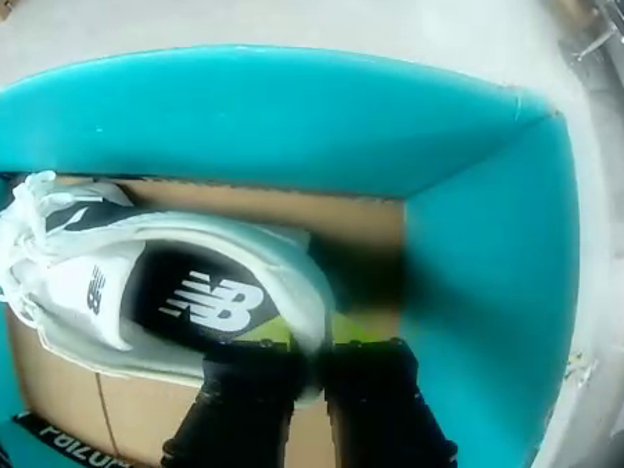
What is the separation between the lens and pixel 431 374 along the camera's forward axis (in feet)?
0.48

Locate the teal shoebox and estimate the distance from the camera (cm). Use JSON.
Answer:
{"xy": [492, 245], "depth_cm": 10.4}

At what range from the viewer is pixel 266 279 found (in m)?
0.10

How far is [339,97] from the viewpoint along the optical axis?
0.247 feet

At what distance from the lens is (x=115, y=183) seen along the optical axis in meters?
0.19

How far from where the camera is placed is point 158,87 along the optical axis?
69 millimetres

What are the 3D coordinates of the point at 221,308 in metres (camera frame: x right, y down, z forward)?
(-0.050, 0.042, 0.154)

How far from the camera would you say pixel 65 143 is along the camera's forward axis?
4.15 inches

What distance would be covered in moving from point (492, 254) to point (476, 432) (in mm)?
82

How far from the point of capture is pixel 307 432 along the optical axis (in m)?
0.20

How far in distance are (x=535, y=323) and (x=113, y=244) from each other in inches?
6.90

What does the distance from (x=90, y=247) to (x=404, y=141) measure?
5.75 inches

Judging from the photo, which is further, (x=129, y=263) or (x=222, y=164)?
(x=222, y=164)

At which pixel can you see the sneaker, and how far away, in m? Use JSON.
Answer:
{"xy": [158, 284], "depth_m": 0.154}

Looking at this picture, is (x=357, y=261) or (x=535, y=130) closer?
(x=535, y=130)

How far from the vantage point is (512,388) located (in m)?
0.08

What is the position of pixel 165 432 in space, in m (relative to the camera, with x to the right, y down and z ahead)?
(-0.127, 0.179, 0.190)

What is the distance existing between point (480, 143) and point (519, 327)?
0.232ft

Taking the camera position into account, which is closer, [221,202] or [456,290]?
[456,290]
